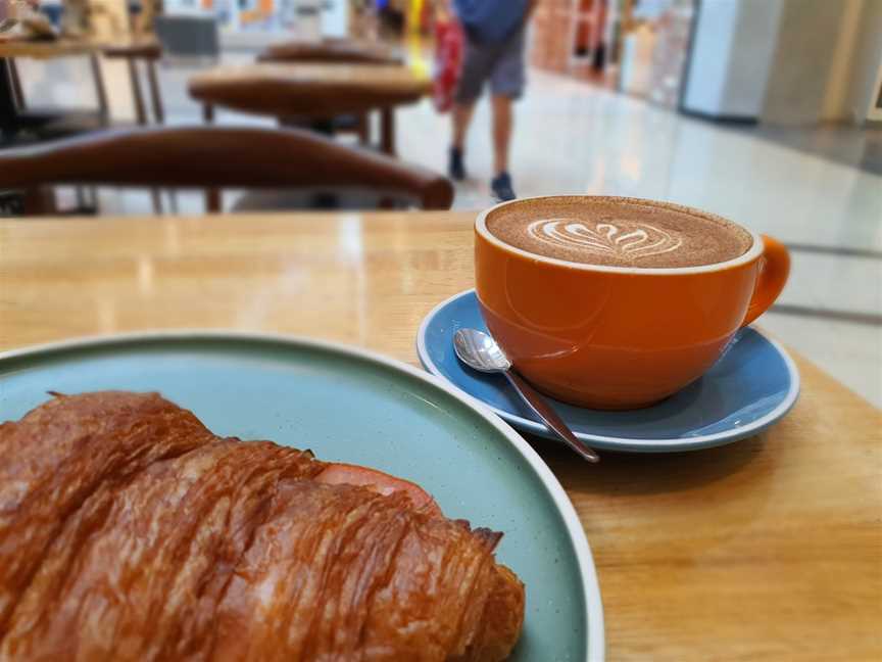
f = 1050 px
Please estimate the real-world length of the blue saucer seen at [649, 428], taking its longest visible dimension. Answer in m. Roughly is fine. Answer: About 0.15 m
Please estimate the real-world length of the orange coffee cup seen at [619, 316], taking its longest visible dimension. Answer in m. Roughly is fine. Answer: About 0.11 m
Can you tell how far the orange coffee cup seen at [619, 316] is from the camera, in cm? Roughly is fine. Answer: About 39 cm
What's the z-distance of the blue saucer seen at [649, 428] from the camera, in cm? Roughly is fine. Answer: About 41 cm
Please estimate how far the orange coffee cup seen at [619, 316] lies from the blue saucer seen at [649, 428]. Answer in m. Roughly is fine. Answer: About 0.05 m
